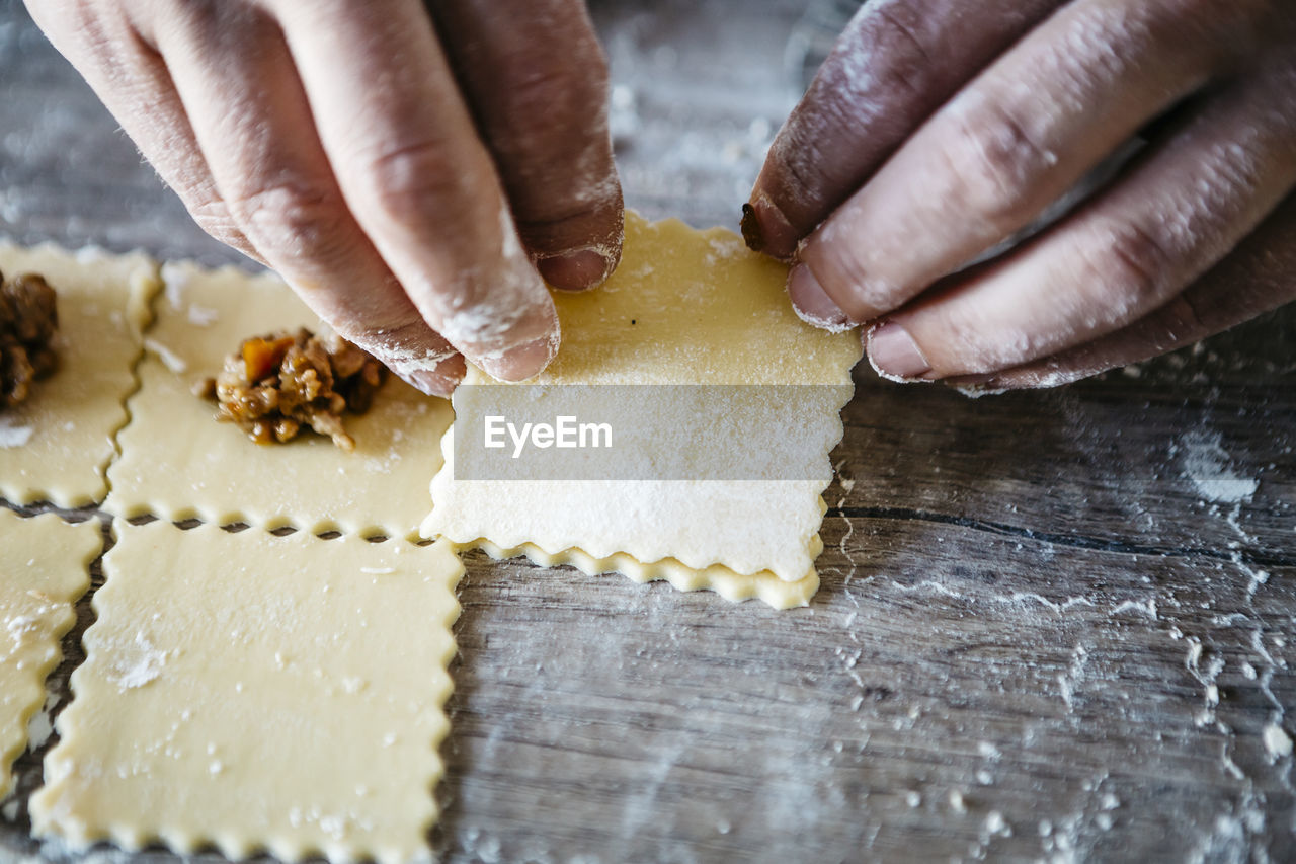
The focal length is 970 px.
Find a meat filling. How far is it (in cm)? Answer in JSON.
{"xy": [295, 386], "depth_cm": 14.3}
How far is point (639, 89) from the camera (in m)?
0.200
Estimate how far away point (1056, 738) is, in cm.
12.7
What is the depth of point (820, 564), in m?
0.140
